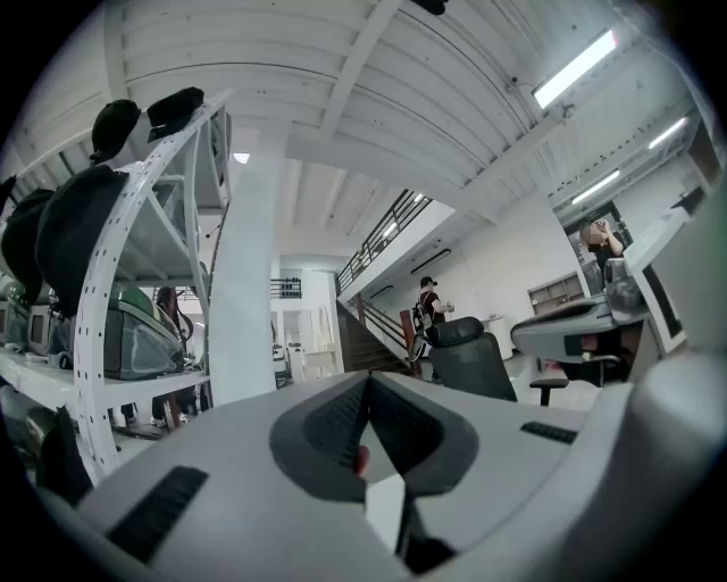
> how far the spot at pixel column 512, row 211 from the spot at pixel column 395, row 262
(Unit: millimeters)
Best guess: 2627 millimeters.
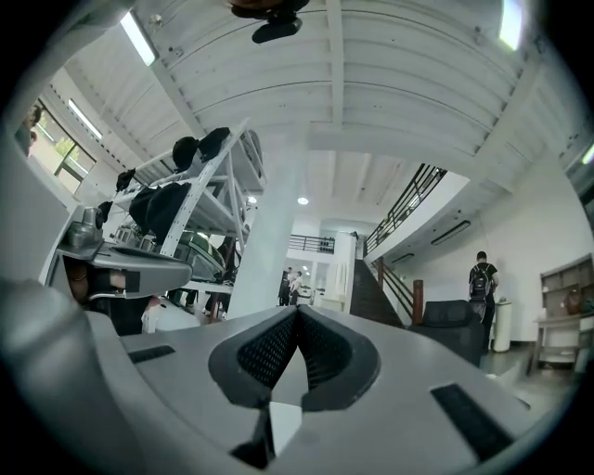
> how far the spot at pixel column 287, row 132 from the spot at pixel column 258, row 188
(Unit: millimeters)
Best guess: 987 millimeters.
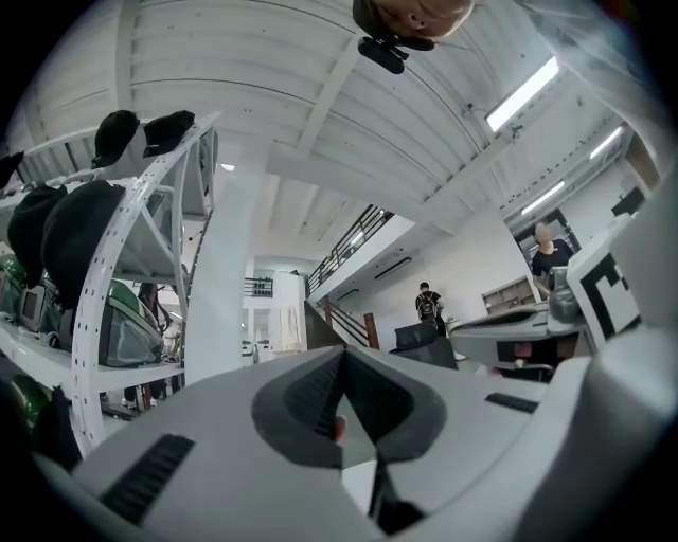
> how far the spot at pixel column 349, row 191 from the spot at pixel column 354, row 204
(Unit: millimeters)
Best guess: 2640 millimeters.
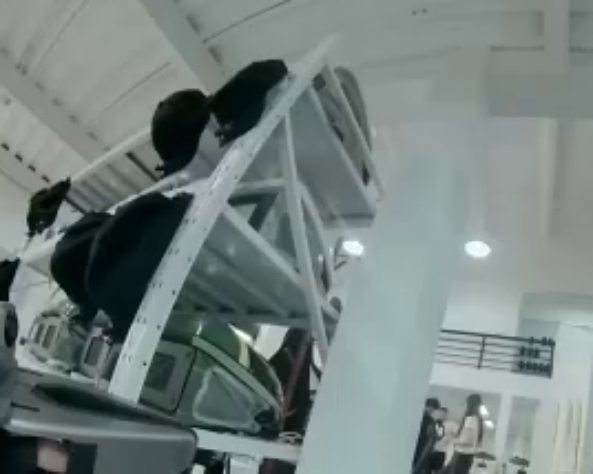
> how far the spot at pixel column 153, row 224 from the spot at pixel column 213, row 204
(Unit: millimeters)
Best guess: 104 millimeters.
